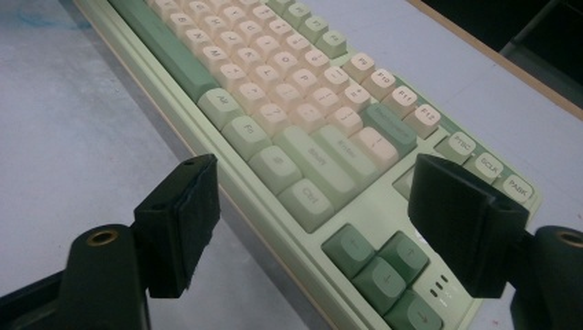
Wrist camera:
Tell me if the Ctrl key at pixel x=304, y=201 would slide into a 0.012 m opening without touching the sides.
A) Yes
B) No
B)
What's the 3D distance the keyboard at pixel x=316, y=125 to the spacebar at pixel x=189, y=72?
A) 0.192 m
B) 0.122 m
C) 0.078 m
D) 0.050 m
C)
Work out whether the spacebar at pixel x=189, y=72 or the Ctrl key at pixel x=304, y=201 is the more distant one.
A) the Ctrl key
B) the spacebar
B)
